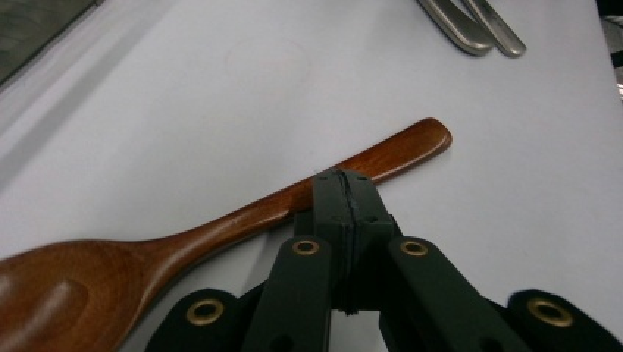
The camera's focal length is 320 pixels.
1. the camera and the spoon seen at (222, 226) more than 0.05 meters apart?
Yes
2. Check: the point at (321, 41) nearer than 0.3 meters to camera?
Yes
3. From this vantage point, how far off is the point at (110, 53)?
Approx. 0.145 meters
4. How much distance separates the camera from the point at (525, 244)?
Approx. 0.114 meters
